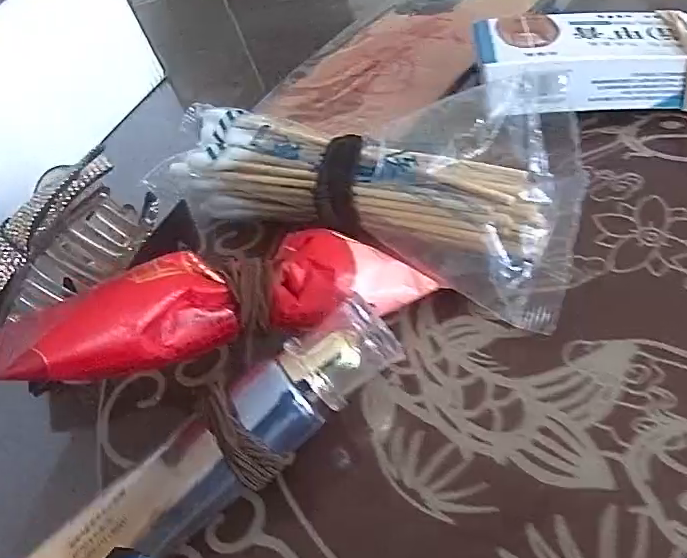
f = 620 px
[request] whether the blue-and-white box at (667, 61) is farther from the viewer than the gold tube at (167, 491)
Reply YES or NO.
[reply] YES.
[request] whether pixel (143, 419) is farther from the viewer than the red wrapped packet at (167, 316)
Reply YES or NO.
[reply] YES.
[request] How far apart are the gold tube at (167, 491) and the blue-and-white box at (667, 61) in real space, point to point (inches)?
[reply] 7.7 inches.
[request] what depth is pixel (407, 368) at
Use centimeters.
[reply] 15.4 centimeters.
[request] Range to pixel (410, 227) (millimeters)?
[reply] 161 millimeters.
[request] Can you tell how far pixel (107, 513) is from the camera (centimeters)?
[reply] 13.9 centimeters.
